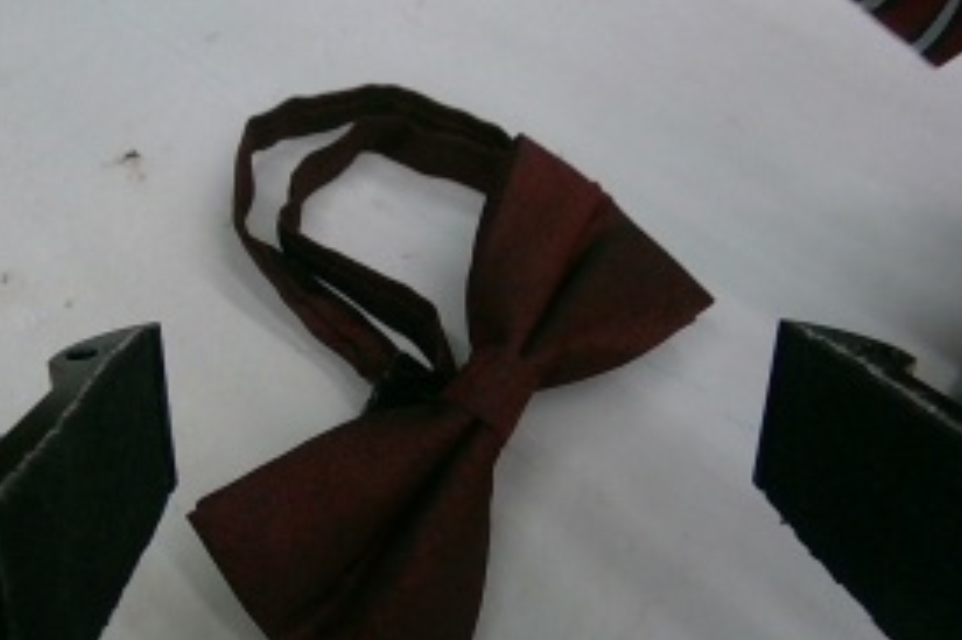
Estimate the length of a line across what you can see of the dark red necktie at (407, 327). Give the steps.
Real span ≈ 11.3 cm
Edges: (241, 598), (525, 136)
Apparent span = sqrt((525 - 241)^2 + (598 - 136)^2) = 542 px
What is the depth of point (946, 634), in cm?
7.1
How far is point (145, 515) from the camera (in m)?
0.090
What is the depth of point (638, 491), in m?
0.162
